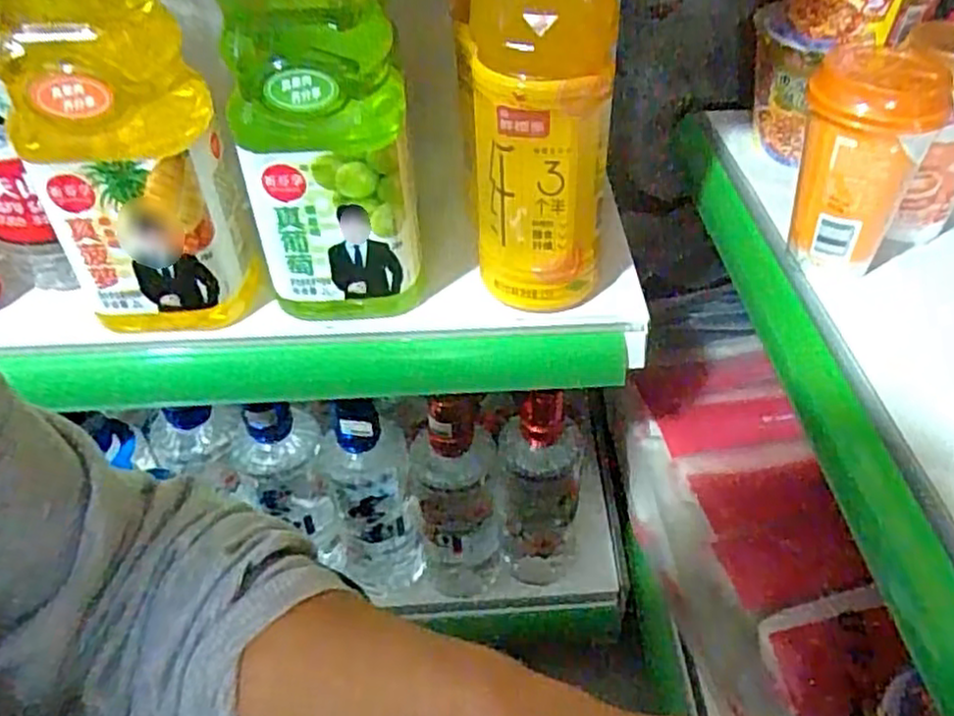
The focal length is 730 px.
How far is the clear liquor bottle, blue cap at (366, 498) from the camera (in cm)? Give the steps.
Opposite edges: (351, 399), (387, 598)
Actual span ~ 17.5 cm
Span in pixels = sqrt((387 - 351)**2 + (598 - 399)**2) = 202 px
Distance from the camera = focal length * actual span / span in pixels = 730 * 17.5 / 202 = 63.2 cm
